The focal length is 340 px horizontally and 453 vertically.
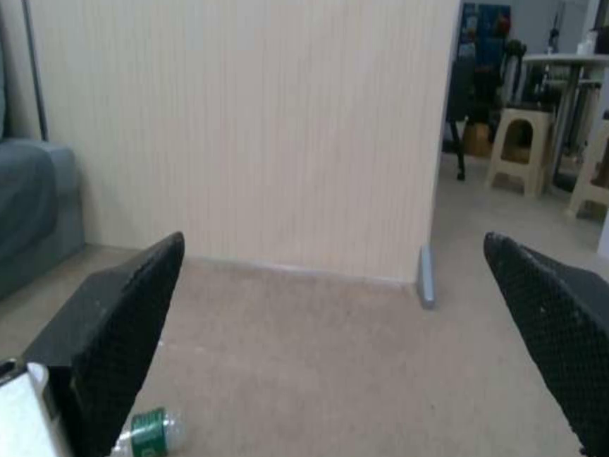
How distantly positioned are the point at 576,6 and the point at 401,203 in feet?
19.768

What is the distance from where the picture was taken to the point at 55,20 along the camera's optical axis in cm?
112.9

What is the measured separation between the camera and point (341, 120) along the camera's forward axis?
1112mm

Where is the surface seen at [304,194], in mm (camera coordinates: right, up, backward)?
(1, 89, -1197)

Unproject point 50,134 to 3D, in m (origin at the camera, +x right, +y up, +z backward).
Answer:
(-0.934, 0.260, -1.248)

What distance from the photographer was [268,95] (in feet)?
3.673

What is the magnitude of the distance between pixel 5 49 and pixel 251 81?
858 mm

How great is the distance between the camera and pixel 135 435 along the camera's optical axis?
0.596 meters

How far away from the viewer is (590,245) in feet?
5.705

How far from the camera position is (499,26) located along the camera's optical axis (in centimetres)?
615.4

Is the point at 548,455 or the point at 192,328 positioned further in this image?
the point at 192,328

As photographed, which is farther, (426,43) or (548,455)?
(426,43)

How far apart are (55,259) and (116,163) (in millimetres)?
331

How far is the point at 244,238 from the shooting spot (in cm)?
127.6

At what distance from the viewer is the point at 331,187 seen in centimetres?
118.1

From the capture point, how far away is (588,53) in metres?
2.855

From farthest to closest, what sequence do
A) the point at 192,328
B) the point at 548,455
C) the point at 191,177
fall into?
the point at 191,177 → the point at 192,328 → the point at 548,455

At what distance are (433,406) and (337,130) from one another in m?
0.676

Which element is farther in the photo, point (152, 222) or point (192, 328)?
point (152, 222)

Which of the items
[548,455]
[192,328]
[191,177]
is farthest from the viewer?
[191,177]

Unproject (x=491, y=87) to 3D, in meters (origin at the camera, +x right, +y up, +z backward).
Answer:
(2.961, 1.678, -5.371)

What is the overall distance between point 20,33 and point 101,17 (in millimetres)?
300

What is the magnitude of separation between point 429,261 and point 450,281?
18.8 centimetres
